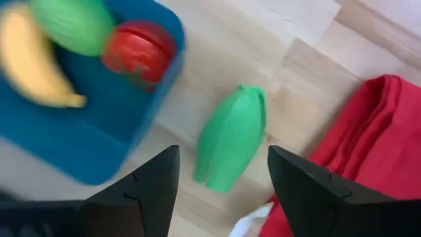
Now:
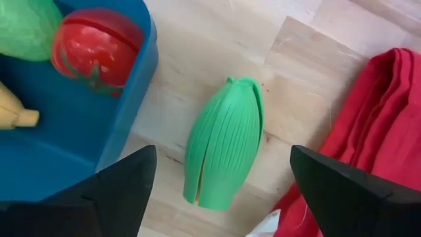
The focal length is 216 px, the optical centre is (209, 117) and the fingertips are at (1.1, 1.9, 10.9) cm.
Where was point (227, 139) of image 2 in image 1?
[233, 138]
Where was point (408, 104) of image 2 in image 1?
[391, 123]
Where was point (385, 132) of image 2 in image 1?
[370, 146]
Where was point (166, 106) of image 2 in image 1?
[186, 104]
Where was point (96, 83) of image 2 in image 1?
[135, 79]
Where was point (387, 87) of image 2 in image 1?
[375, 107]
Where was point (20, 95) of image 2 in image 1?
[72, 82]
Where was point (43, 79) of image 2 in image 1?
[90, 71]
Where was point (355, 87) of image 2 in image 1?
[349, 104]
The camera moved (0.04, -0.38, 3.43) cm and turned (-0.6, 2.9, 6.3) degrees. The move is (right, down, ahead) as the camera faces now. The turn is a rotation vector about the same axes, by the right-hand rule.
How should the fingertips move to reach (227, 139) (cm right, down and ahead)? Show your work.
Same point in image 1: (233, 138)
Lens distortion: small
Without the rotation = (233, 138) rotated by (0.6, -2.9, -6.3) degrees = (224, 133)
Parallax in y = 133 - 139 = -6 px, too small to triangulate
Estimated depth: about 14.9 cm
Right of the camera = (x - centre x) * depth / focal length = (227 - 209) * 14.9 / 216 = 1.2 cm
Down from the camera = (y - centre y) * depth / focal length = (139 - 117) * 14.9 / 216 = 1.5 cm
From the fingertips = (right, down, depth) - fingertips = (1.2, 1.5, 14.9) - (1.1, 1.9, 10.9) = (0.1, -0.4, 4.0) cm
Between the fingers? no
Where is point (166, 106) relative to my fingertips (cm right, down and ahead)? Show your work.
Same point in image 1: (186, 104)
Lens distortion: small
Without the rotation = (186, 104) rotated by (0.6, -2.9, -6.3) degrees = (173, 105)
Parallax in x = 173 - 166 = 7 px, too small to triangulate
Estimated depth: about 17.8 cm
Right of the camera = (x - centre x) * depth / focal length = (166 - 209) * 17.8 / 216 = -3.5 cm
Down from the camera = (y - centre y) * depth / focal length = (106 - 117) * 17.8 / 216 = -0.9 cm
From the fingertips = (right, down, depth) - fingertips = (-3.5, -0.9, 17.8) - (1.1, 1.9, 10.9) = (-4.6, -2.8, 6.9) cm
Between the fingers? no
